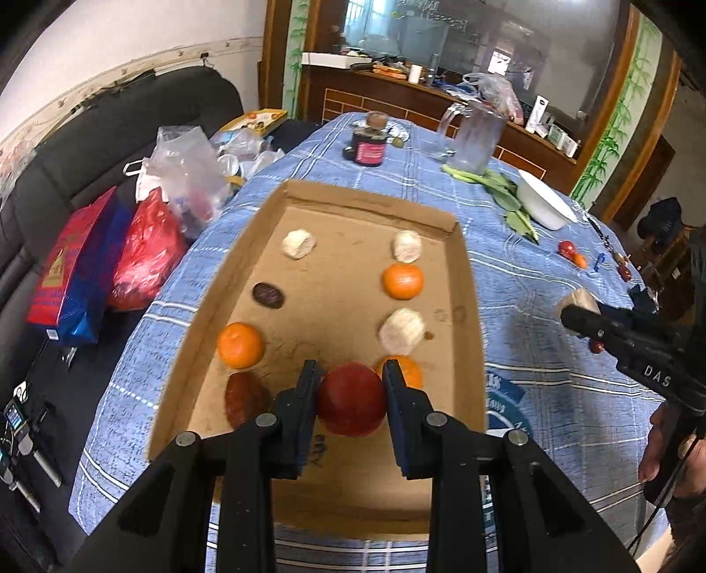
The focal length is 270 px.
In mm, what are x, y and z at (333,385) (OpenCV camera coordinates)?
(-7, 35, 103)

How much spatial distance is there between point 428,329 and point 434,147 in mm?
461

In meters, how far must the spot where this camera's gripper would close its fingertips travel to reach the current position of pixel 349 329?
0.088

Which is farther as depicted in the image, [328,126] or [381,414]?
[328,126]

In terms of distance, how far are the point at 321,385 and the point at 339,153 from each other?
409 mm

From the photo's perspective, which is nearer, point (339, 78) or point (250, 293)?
point (250, 293)

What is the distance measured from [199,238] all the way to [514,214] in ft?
1.578

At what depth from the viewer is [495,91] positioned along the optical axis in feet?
2.271

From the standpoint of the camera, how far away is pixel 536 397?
0.206 meters

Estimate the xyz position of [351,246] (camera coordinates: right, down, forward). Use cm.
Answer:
(0.0, -5.2, 27.9)

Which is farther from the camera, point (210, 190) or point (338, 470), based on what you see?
point (210, 190)

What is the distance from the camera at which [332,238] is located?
11.08 inches

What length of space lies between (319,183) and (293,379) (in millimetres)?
206

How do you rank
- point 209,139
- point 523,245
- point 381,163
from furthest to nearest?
point 209,139, point 381,163, point 523,245

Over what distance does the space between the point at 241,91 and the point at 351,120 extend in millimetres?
1018

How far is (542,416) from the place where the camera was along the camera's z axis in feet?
0.636

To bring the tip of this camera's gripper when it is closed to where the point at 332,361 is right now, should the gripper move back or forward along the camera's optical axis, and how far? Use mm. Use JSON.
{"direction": "forward", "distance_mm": 69}

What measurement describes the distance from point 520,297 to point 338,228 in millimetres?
228

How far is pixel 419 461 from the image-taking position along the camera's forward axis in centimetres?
6.3

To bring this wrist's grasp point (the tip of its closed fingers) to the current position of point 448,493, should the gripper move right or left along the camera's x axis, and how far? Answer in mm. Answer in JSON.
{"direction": "right", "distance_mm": 22}

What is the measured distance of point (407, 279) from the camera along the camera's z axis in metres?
0.225

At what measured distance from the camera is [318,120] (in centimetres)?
106.1

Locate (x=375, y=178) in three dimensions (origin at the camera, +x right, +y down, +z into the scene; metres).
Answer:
(0.036, -0.177, 0.377)

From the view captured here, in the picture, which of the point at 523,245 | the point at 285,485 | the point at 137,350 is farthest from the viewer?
the point at 523,245

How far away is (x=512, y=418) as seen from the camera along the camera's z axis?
191mm

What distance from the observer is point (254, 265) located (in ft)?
0.799

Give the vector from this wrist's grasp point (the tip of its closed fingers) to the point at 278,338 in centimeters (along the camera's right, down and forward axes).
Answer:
(-5.6, -0.2, 7.3)
